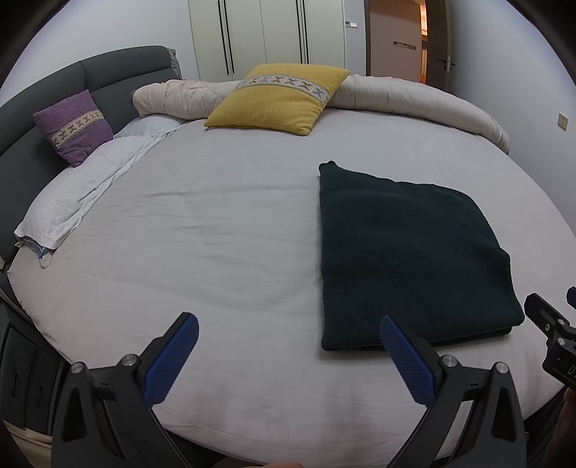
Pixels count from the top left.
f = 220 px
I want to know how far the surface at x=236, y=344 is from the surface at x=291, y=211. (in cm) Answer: 20.2
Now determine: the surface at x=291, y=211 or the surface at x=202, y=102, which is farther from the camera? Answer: surface at x=202, y=102
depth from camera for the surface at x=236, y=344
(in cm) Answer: 18.9
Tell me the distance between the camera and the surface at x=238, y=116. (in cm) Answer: 63.5
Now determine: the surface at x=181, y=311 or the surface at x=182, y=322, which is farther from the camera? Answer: surface at x=181, y=311
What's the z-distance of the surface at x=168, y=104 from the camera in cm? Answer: 78.6
